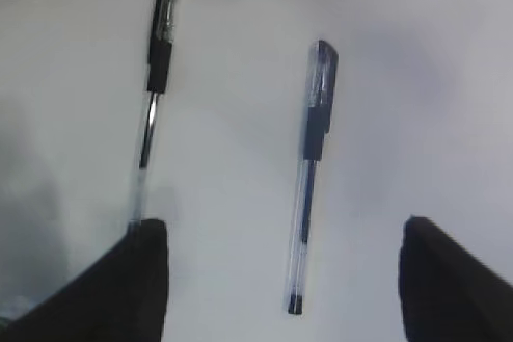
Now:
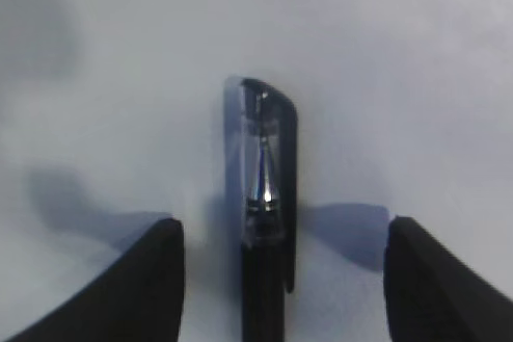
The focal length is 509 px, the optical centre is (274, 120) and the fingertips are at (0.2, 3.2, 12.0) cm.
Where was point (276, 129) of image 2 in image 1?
[328, 62]
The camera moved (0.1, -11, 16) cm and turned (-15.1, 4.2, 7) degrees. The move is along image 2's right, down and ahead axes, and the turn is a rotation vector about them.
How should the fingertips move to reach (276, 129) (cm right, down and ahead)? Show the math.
Match in image 1: (328, 62)
Lens distortion: small
With the camera's turn undone = (328, 62) rotated by (15.1, -4.2, -7) degrees = (276, -85)
Parallax in y = -85 - 129 = -214 px
Pixels from centre = -85 - 120 = -205 px
Depth = (focal length · move down - pixels from centre · move ahead) / parallax = (509 · (-11) - (-205) · 16) / (-214) = (-5599 - (-3280)) / (-214) = -2319 / (-214) = 10.8 cm
Right of the camera = (x - centre x) · depth / focal length = (276 - 274) · 10.8 / 509 = 0.0 cm
Down from the camera = (y - centre y) · depth / focal length = (129 - 120) · 10.8 / 509 = 0.2 cm
Offset = (right, down, depth) - fingertips = (0.0, 0.2, 10.8) - (0.2, 3.2, 12.0) = (-0.2, -3.0, -1.2) cm
Would closing now pinch that exact spot? no
